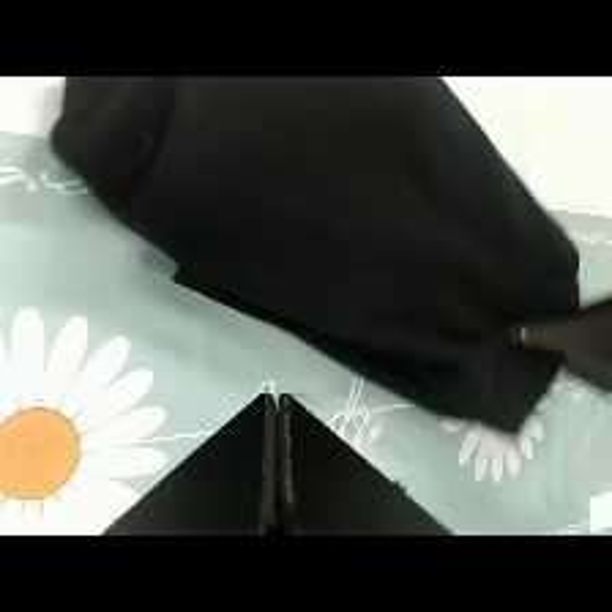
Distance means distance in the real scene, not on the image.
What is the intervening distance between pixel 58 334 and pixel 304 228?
0.458ft

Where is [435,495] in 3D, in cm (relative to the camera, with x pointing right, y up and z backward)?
(9.5, -11.4, -41.6)

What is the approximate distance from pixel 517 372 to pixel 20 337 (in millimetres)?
333

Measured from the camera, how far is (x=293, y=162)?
343mm

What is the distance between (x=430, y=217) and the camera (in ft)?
1.326

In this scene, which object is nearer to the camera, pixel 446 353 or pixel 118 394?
pixel 118 394

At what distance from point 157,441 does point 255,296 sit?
0.087 m

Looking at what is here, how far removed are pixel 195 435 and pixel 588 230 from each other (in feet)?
1.224

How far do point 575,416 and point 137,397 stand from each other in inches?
14.32

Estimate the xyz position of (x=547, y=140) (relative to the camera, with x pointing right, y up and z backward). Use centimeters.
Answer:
(19.5, 13.1, -48.7)

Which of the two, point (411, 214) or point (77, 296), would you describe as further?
point (411, 214)

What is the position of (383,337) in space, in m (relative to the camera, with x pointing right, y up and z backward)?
(0.058, -0.012, -0.384)

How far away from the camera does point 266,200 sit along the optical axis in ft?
1.096

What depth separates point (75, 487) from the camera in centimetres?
27.9

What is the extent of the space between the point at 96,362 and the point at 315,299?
0.124 meters

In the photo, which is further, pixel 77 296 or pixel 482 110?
pixel 482 110

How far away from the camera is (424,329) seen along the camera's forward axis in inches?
15.95

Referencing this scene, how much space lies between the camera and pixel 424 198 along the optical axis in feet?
1.316

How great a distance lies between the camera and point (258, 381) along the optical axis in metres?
0.336

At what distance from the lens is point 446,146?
40.0 centimetres

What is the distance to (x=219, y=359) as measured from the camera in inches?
12.70
